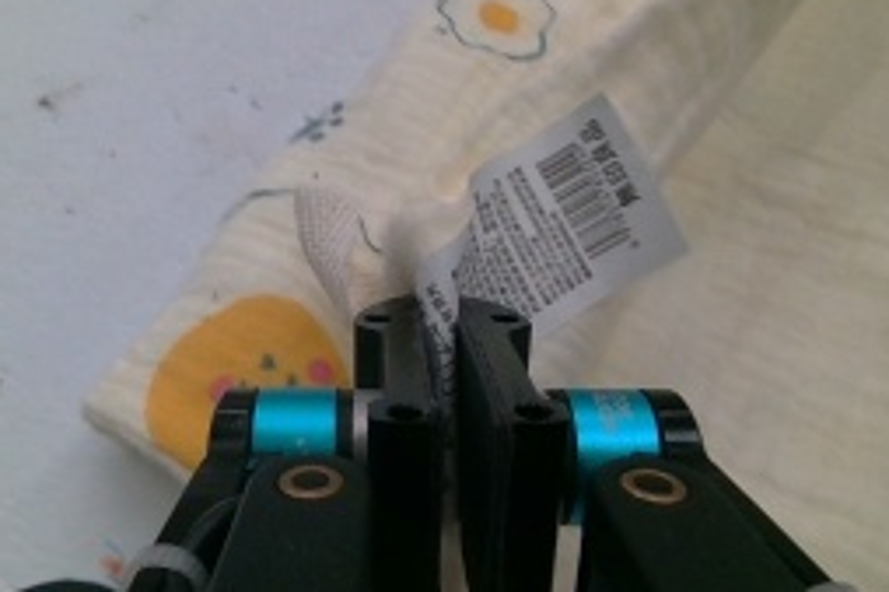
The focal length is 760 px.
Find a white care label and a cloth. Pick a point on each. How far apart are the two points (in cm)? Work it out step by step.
White care label: pixel (575, 229), depth ~ 13.4 cm
Cloth: pixel (838, 54), depth ~ 19.6 cm
Difference in the image plane ~ 10.1 cm
Depth difference = 19.6 - 13.4 = 6.2 cm
Total distance = sqrt(difference in the image plane**2 + depth difference**2) = sqrt(10.1**2 + 6.2**2) = 11.9 cm
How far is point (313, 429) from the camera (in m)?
0.086
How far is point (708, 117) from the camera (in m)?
0.180
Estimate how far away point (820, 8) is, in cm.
20.6
